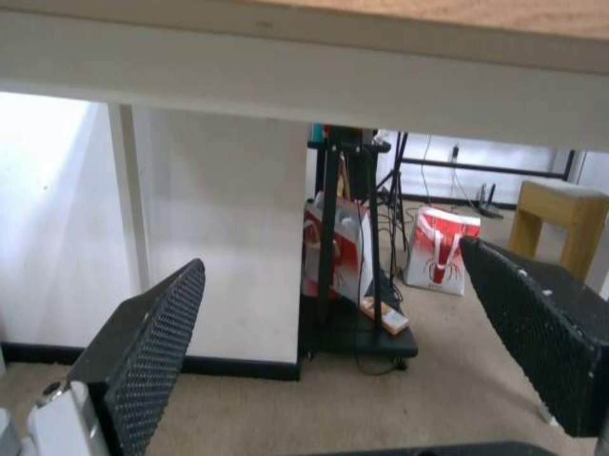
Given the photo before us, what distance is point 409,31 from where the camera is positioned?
0.539ft

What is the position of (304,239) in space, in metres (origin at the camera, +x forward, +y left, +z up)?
(1.115, 0.006, -0.012)

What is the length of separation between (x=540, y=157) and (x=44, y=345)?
146.32 inches

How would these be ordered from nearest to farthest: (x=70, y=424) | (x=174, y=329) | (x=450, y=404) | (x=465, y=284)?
(x=70, y=424) → (x=174, y=329) → (x=450, y=404) → (x=465, y=284)

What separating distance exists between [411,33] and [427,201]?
304.6cm

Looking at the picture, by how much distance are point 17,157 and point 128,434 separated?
1054mm

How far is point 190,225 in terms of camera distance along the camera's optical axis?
0.861m

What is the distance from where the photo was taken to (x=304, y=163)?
825 millimetres

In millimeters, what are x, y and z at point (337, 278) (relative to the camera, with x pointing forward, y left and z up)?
(1176, -121, -124)

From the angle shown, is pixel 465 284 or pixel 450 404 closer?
pixel 450 404

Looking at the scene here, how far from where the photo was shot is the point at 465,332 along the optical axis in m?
1.298

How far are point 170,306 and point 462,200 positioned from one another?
10.798 feet

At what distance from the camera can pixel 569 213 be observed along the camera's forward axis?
1.653 metres

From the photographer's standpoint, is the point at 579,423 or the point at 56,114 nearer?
the point at 579,423

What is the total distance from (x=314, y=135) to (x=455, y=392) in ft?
2.554

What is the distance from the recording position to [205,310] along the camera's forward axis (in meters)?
0.927

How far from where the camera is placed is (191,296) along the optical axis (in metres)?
0.103

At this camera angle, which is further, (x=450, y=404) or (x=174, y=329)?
(x=450, y=404)

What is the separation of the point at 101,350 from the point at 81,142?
92.8 centimetres

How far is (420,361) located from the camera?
1125 millimetres

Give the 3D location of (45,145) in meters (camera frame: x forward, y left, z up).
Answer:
(0.800, 0.690, 0.179)

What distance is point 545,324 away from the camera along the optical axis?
77 millimetres

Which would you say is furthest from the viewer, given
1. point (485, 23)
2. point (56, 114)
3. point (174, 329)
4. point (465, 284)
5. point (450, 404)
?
point (465, 284)
